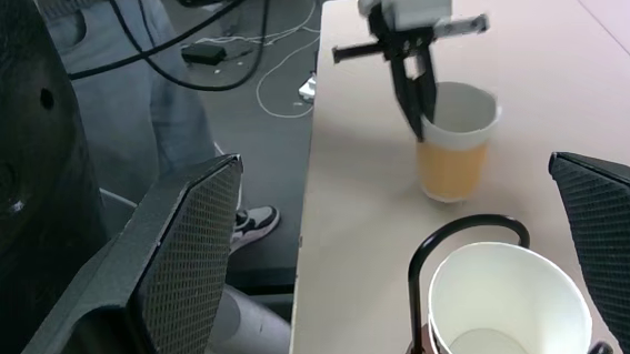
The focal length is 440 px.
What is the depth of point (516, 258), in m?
0.231
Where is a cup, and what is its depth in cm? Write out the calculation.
Pixel: (468, 111)
Opposite edges: (433, 199), (472, 86)
Size in pixels = sqrt((472 - 433)^2 + (199 - 86)^2) = 120 px
Actual size: about 10.2 cm
Depth = focal length * actual size / size in pixels = 440 * 10.2 / 120 = 37.4 cm
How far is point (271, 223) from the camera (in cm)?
123.1
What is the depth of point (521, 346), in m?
0.280
